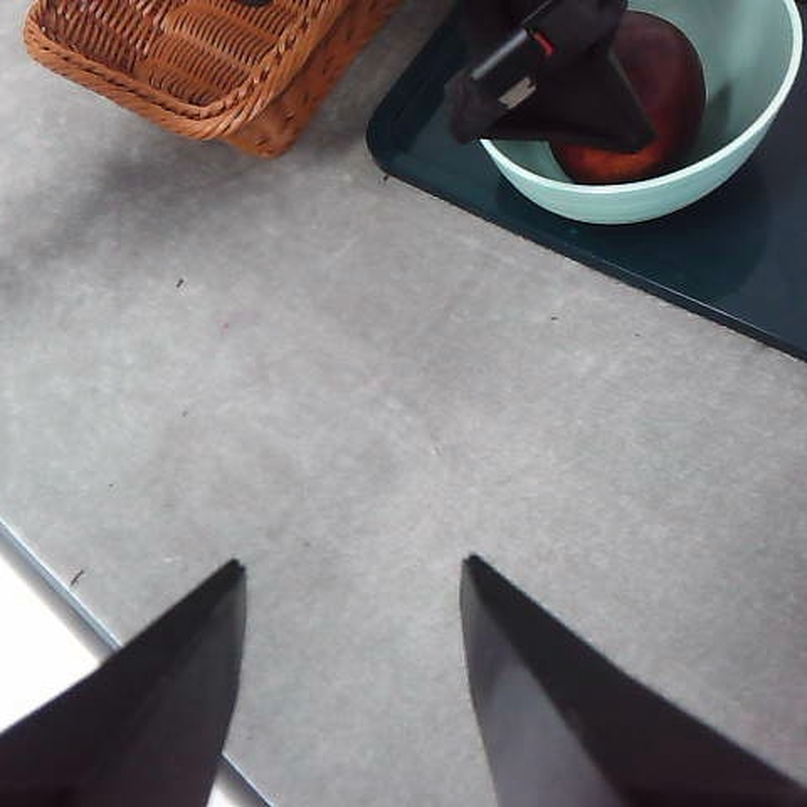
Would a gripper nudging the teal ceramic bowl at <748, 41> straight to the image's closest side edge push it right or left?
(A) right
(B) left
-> (A) right
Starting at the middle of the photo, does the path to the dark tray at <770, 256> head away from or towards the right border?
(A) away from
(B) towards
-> (B) towards
